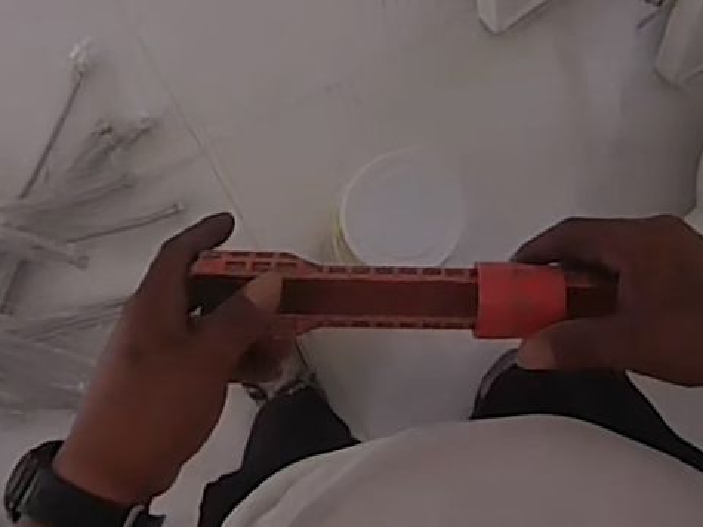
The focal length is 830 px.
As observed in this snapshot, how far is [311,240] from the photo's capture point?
5.288 ft

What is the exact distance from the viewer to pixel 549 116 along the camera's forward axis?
1546mm

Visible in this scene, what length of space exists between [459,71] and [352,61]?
20.3 cm

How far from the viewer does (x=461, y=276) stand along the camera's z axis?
0.445 m

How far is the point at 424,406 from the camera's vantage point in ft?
5.625

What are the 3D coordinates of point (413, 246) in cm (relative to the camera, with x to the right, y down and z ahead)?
(8.9, -2.4, 118.9)

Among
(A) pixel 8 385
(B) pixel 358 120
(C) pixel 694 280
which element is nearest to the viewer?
(C) pixel 694 280

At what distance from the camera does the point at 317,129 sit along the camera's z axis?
1.601 m

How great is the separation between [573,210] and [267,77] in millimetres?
640

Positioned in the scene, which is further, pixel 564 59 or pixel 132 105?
pixel 564 59

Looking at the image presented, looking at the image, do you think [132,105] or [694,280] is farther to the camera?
[132,105]

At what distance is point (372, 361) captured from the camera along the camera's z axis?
5.677ft

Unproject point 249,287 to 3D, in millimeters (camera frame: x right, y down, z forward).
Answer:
(-52, 12, 429)

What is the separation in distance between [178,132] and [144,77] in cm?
9.6

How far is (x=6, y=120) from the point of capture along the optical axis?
4.622ft

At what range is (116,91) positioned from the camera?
1295mm

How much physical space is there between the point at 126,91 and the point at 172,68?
0.241 metres

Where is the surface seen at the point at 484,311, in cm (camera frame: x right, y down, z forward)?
(7.0, 2.5, 43.4)

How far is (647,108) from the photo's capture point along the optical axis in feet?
4.848

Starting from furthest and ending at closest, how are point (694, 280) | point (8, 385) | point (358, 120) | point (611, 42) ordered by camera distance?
point (358, 120), point (611, 42), point (8, 385), point (694, 280)

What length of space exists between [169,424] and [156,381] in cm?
2.1

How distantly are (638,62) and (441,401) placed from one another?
757 mm

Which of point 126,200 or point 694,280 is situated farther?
point 126,200
